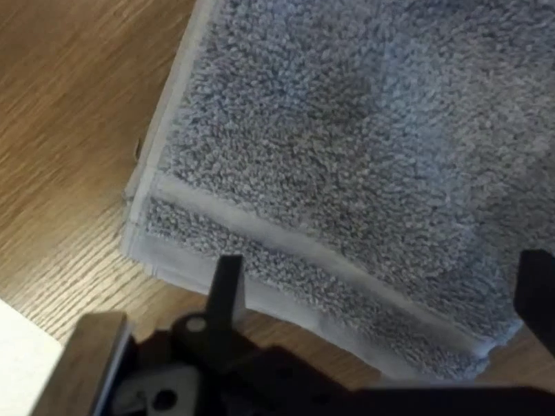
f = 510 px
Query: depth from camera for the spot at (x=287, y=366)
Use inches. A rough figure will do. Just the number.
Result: 4
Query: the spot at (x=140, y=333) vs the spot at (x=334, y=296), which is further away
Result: spot at (x=140, y=333)
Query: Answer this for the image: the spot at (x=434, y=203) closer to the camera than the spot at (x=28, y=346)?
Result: yes
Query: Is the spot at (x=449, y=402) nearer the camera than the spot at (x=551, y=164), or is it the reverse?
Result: spot at (x=449, y=402)
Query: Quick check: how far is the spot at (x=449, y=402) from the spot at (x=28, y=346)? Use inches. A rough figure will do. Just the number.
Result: 9
